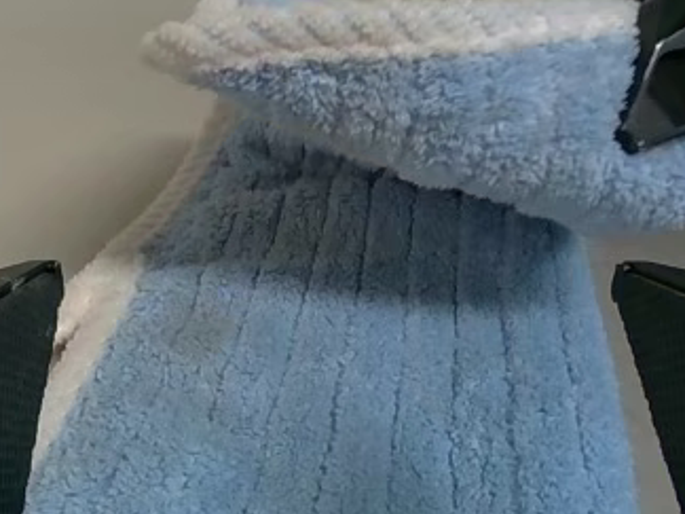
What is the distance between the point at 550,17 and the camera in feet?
0.503

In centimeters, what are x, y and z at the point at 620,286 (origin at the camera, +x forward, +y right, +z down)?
(11.0, 3.5, 0.4)

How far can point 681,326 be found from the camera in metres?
0.095

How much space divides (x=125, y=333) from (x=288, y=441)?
38 millimetres

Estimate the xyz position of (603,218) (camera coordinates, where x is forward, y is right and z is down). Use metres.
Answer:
(0.158, 0.047, -0.007)

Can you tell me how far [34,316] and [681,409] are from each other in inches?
2.81

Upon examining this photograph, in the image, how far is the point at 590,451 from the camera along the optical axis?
145mm

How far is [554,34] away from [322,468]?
0.280 ft

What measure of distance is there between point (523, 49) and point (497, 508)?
0.077m

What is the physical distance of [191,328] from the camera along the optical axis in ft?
0.510

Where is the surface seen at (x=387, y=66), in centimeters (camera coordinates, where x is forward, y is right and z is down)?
(14.1, 0.7, -3.2)

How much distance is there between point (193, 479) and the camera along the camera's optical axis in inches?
5.07

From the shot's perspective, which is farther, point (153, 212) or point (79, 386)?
point (153, 212)

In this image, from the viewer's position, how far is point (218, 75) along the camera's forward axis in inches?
5.86

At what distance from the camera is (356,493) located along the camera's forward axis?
0.437ft

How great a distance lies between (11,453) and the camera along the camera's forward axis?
82 millimetres

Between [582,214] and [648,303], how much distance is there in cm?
5.6

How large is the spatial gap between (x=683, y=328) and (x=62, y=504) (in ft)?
0.286

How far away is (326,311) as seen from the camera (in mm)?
163
